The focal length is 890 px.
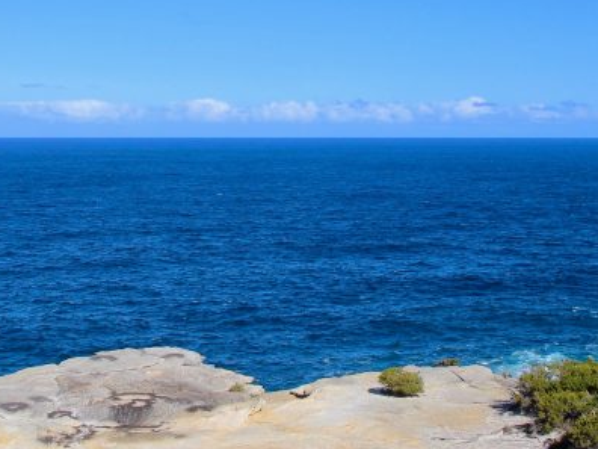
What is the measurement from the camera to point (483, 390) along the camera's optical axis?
35.8m

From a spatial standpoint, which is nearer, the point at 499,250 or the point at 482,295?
the point at 482,295

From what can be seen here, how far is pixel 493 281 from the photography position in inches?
2634

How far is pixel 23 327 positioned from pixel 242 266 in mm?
23172

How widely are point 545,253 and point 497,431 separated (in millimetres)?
52048

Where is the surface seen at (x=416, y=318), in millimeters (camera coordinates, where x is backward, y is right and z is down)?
(-55756, 6903, 5590)

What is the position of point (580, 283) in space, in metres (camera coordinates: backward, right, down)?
(-67.62, 20.09, 4.10)

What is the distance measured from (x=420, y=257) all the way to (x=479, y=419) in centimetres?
4411

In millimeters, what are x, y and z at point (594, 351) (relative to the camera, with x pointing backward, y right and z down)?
(-50222, 15503, 6630)

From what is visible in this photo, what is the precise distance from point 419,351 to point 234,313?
1252 centimetres

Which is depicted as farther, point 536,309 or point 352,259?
point 352,259

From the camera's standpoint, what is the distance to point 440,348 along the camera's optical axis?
164 feet

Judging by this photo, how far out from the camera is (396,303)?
195ft

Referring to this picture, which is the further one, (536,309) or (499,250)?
(499,250)

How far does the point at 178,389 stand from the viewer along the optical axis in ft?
114

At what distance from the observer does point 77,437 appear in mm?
29895

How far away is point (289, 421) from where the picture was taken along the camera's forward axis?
105 ft

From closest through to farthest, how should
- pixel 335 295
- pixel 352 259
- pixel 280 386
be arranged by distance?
pixel 280 386, pixel 335 295, pixel 352 259

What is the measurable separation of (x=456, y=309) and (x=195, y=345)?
17.9m

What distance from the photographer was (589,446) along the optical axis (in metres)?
26.4

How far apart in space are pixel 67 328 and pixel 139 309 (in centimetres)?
618

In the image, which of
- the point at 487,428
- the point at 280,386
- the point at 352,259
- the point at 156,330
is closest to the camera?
the point at 487,428

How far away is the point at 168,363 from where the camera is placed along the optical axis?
125 ft
